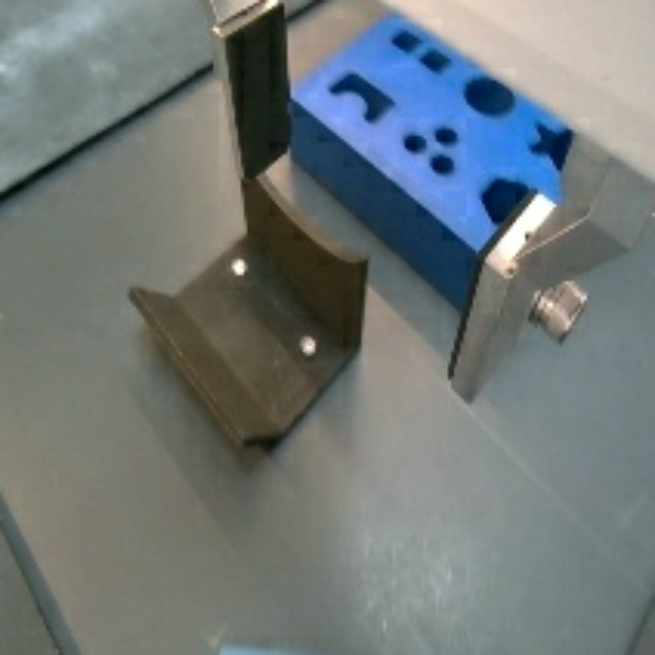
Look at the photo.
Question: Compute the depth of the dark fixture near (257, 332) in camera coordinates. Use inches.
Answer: That's 13.5 inches.

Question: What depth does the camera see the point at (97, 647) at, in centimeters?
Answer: Somewhere near 25.8 centimeters.

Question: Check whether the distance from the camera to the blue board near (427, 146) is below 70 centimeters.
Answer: Yep

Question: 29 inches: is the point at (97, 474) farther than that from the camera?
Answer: Nope

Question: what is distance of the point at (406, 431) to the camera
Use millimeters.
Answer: Roughly 318 millimeters.

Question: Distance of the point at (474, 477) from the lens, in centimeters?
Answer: Looks like 30.3 centimeters.

